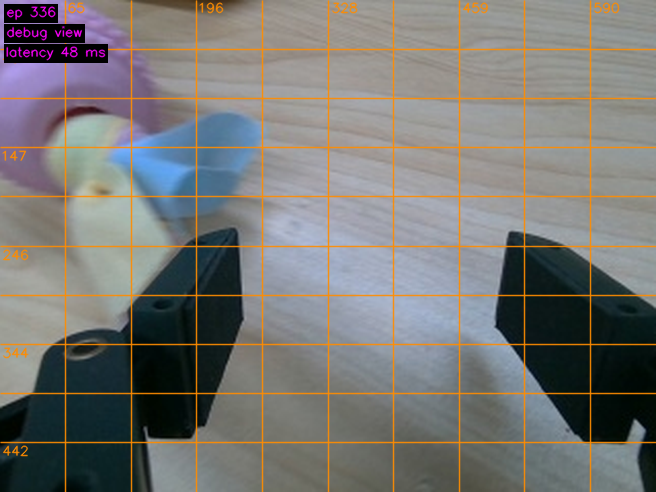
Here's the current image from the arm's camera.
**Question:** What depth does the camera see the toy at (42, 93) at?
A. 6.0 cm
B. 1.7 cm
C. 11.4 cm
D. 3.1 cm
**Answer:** C.

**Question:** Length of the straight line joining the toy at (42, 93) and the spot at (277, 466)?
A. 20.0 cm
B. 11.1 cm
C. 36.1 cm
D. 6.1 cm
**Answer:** B.

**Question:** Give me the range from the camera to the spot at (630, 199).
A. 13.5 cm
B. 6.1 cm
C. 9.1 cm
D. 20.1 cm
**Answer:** A.

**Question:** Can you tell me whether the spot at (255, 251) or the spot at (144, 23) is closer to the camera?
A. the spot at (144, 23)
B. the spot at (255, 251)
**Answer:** B.

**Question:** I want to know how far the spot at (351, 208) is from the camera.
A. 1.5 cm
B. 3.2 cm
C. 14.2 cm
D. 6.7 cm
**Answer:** C.

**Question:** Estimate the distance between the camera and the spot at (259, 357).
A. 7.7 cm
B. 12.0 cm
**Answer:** B.

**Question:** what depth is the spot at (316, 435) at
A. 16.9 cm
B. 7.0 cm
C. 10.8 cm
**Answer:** C.

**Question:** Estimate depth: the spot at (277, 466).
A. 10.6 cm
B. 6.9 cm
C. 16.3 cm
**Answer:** A.

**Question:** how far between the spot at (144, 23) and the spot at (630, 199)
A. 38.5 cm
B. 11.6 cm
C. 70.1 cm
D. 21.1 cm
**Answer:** D.

